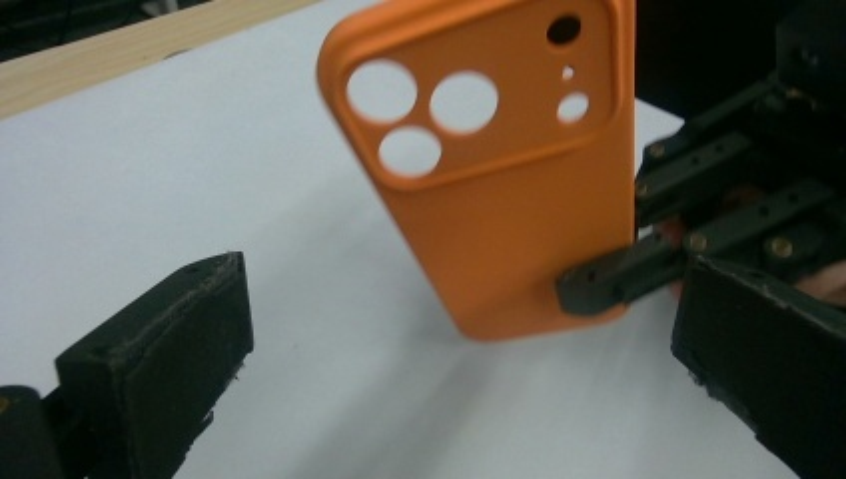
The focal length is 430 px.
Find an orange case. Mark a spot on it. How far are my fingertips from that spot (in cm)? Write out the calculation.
Where the fingertips would meet: pixel (459, 268), depth ≈ 11.4 cm
Orange case: pixel (517, 208), depth ≈ 13.4 cm
Forward = object depth - fingertip depth = 13.4 - 11.4 = 2.0 cm
Right of the fingertips ≈ 2.0 cm
Down from the fingertips ≈ -1.7 cm
Straight-line distance = √(forward² + right² + down²) = √(2.0² + 2.0² + (-1.7)²) = 3.3 cm
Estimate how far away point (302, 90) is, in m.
0.338
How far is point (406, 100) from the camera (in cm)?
35.4
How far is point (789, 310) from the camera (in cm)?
6.4
